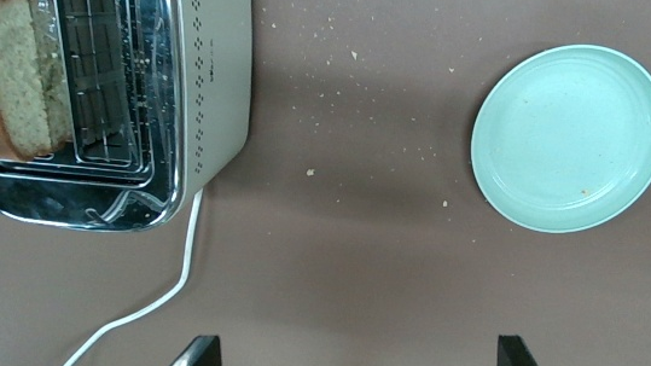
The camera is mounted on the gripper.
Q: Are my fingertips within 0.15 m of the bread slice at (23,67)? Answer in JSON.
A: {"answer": false}
